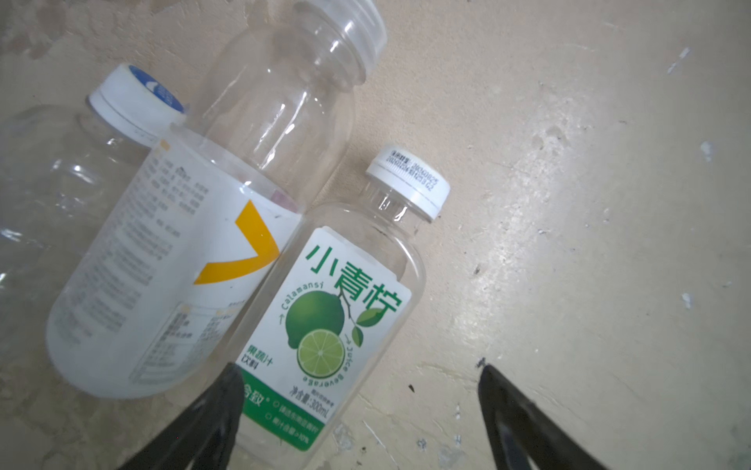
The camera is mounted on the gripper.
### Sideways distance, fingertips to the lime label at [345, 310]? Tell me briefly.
I'd say 0.3 inches to the left.

